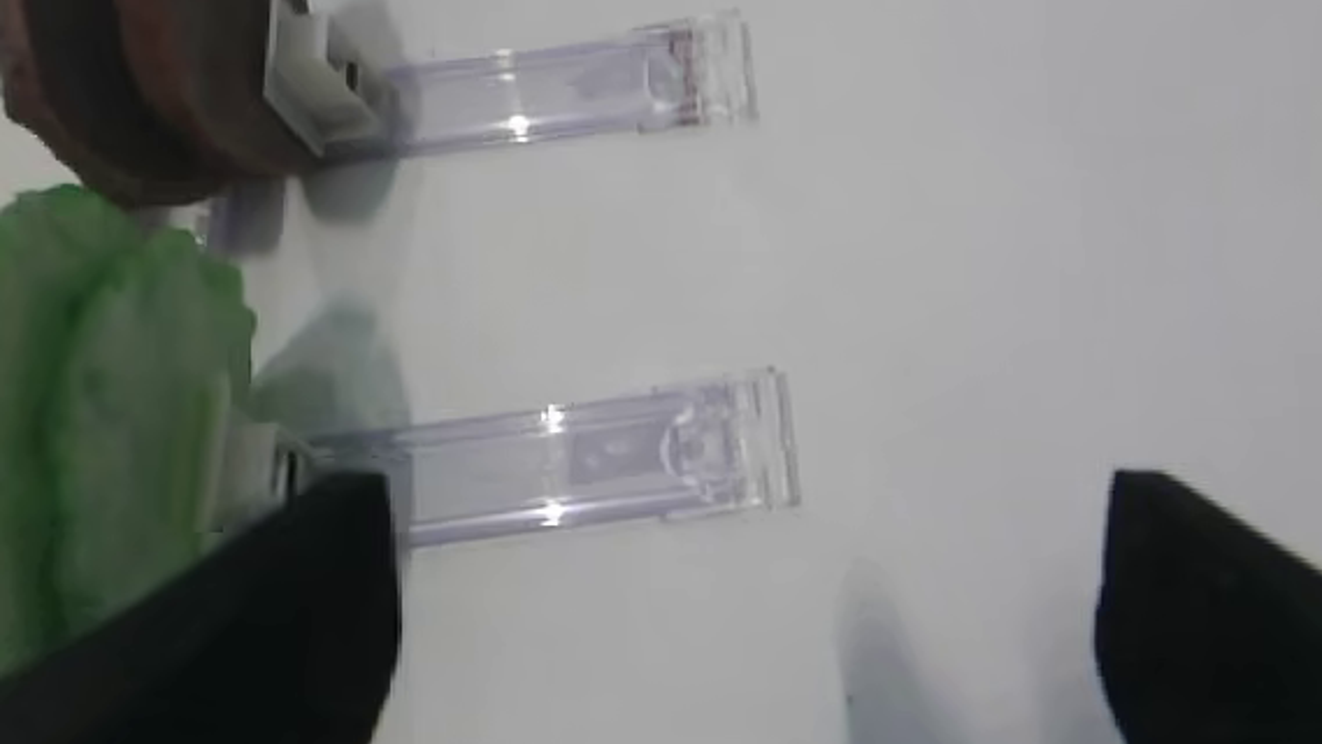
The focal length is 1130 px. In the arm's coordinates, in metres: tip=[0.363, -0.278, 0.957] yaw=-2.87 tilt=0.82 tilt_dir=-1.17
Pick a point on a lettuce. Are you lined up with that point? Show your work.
Lettuce: pixel (103, 419)
Where the gripper would land if it went straight down: (837, 709)
Error right in the picture ~ -0.141 m
Error up in the picture ~ 0.048 m
Picture right, in the arm's axes = (cos(yaw), sin(yaw)) = (cos(-2.87), sin(-2.87)) = (-0.963, -0.268)
Picture up, in the arm's axes = (-sin(yaw), cos(yaw)) = (0.268, -0.963)
Move = error right * picture right + error up * picture up = -0.141 * (-0.963, -0.268) + 0.048 * (0.268, -0.963) = (0.149, -0.008) m
Target = tip + move = (0.363, -0.278) + (0.149, -0.008) = (0.512, -0.286) m
Distance to move = sqrt(0.149**2 + (-0.008)**2) = 0.149 m
Lined up (within 0.02 m)? 0.149 >= 0.02, so no
